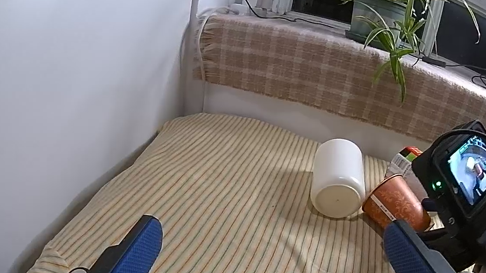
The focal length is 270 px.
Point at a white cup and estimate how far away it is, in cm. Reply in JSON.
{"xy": [338, 190], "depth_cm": 32.3}
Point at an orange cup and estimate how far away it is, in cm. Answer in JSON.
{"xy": [391, 201], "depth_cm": 30.7}
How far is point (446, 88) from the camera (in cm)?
42.5
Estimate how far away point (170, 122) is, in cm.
51.9
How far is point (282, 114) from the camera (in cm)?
54.5
